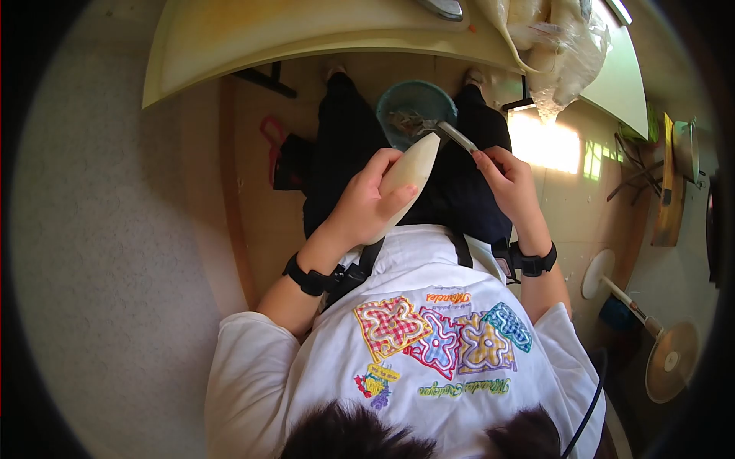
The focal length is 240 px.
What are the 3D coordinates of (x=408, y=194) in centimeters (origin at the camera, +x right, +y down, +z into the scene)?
(4.5, -3.8, 25.0)

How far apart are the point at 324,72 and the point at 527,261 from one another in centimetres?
94.5

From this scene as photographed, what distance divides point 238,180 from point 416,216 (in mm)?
969

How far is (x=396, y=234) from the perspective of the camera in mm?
384

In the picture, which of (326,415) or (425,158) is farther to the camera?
(425,158)

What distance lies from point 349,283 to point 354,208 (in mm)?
117

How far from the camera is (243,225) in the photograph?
1.090 m

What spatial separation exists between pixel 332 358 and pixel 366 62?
0.938m

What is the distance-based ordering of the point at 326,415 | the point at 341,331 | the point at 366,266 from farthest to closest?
the point at 366,266 > the point at 341,331 > the point at 326,415

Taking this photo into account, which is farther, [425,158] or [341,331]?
[425,158]

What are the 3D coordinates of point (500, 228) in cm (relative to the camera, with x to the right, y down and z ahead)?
(25.5, -0.3, 39.6)

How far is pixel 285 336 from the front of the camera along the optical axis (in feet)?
0.904

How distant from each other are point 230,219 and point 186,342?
0.603m

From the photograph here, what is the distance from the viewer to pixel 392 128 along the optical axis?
2.933 ft

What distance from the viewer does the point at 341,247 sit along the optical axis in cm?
28.2

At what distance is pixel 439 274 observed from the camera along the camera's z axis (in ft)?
0.985

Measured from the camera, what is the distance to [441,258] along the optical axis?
322 millimetres

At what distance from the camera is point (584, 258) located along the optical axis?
1.100 metres

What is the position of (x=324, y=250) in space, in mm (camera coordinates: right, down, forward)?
(-52, 25, 284)

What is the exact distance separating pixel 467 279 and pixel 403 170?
6.86 inches

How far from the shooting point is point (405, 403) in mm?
158

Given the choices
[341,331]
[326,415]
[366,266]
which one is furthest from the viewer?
[366,266]

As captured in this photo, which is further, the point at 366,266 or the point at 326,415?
the point at 366,266
